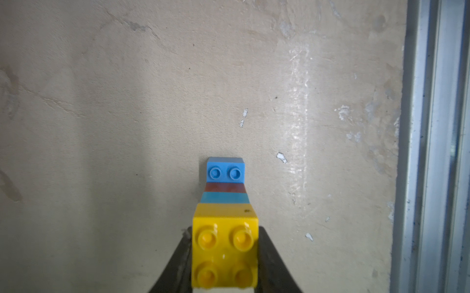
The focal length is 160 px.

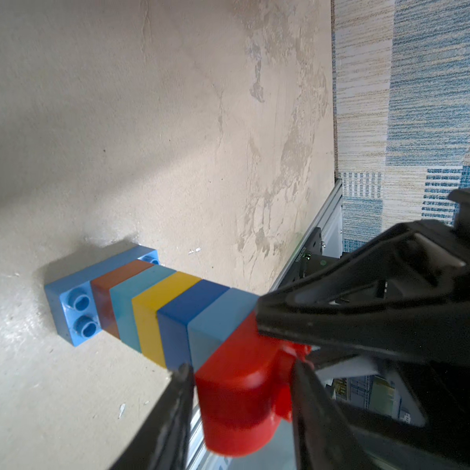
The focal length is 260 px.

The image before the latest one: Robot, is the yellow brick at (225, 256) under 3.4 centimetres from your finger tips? Yes.
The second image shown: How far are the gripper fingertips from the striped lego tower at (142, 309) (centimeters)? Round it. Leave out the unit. 6
